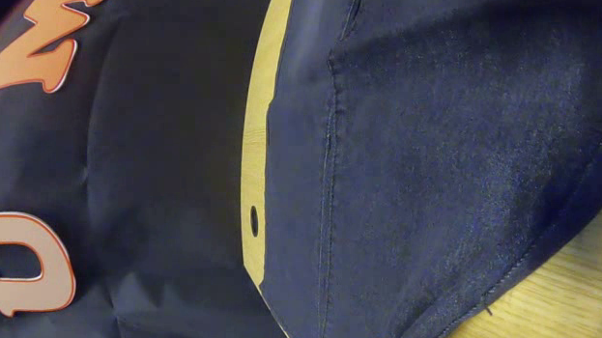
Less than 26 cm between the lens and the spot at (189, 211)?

no

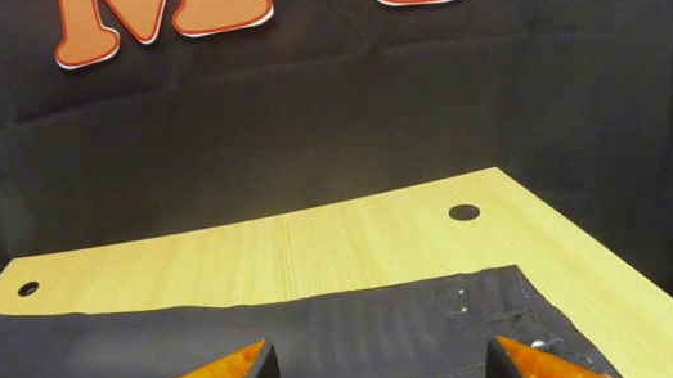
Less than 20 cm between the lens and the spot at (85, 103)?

no

